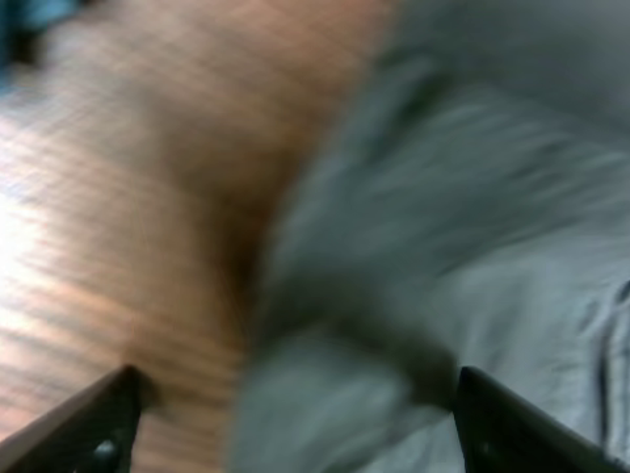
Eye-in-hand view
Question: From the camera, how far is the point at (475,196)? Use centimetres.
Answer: 9.8 centimetres

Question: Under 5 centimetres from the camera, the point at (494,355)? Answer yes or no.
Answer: No

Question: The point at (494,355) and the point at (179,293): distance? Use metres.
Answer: 0.083 metres

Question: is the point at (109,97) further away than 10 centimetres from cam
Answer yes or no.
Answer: No

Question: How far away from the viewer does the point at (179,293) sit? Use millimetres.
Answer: 90 millimetres

